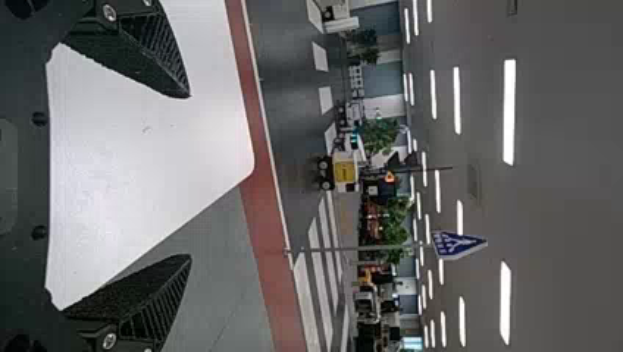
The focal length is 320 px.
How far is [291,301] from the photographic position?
3.482 m

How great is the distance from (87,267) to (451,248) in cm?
309.2

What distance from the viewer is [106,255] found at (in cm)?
31.9

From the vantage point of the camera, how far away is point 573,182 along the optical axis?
274.5 centimetres

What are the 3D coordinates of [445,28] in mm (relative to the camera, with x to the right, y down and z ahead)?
(2642, -2983, 6454)

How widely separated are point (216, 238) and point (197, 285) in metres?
0.353

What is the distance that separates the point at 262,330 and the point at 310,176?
2642mm

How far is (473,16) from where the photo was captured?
15.656ft

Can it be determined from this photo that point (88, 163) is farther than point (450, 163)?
No

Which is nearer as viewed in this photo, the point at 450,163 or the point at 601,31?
the point at 601,31

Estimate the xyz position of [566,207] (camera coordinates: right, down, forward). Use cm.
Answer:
(229.8, 30.3, 290.2)

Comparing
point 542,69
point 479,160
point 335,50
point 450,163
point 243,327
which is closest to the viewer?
point 243,327

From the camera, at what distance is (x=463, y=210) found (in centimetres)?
650.5

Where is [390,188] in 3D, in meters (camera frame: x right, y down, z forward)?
(2.937, 0.551, 12.705)

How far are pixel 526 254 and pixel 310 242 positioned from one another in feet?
8.969

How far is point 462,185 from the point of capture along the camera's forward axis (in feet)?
21.082

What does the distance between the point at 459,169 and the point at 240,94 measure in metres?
6.669

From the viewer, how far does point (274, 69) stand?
3.706 meters

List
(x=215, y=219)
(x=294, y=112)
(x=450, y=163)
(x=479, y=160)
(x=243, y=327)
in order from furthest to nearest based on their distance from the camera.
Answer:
1. (x=450, y=163)
2. (x=479, y=160)
3. (x=294, y=112)
4. (x=243, y=327)
5. (x=215, y=219)

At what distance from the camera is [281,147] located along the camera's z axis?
3713mm

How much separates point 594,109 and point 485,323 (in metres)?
4.509

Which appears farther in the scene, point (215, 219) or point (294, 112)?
point (294, 112)

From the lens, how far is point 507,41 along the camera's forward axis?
12.143ft
